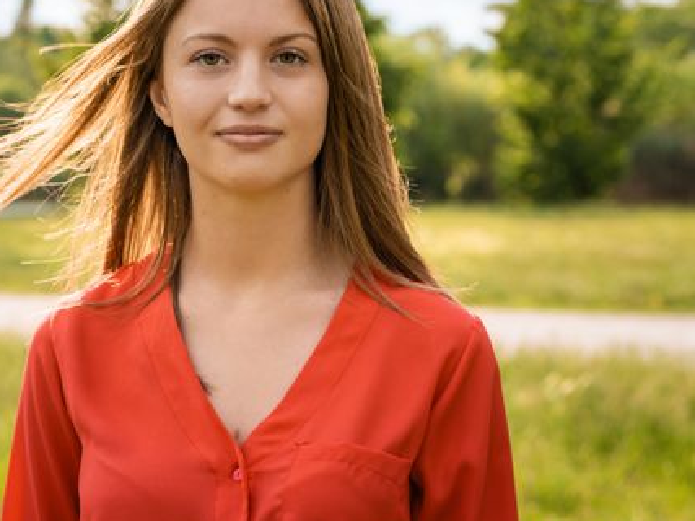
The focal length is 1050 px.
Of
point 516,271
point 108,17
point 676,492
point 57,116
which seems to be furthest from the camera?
point 108,17

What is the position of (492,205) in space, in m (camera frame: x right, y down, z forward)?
(4.19, -1.59, 30.79)

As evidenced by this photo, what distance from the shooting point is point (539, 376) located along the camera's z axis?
20.5ft

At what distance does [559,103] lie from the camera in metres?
30.2

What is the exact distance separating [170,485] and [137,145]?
69 centimetres

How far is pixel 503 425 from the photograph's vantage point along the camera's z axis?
1773mm

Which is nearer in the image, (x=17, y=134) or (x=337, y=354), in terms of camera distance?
(x=337, y=354)

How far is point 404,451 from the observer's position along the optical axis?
5.47ft

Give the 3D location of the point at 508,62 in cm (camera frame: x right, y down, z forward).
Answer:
(456, -561, 3003)

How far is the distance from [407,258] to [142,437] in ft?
1.89

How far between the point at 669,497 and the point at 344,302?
3.29m

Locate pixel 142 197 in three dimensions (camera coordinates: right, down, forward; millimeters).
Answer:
(-402, -123, 2040)

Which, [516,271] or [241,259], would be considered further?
[516,271]

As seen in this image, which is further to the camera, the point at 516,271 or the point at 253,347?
the point at 516,271

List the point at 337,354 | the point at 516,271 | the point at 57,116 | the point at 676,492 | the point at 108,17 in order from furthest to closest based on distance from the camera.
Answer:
1. the point at 108,17
2. the point at 516,271
3. the point at 676,492
4. the point at 57,116
5. the point at 337,354

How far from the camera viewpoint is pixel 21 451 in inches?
73.4

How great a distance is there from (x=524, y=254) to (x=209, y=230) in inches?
471

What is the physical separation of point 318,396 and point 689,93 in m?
37.0

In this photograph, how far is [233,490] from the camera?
5.26ft

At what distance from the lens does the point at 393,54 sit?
91.7 ft

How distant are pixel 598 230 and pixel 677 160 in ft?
53.5

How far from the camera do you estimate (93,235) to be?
2.14 meters

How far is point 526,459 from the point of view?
4971 mm
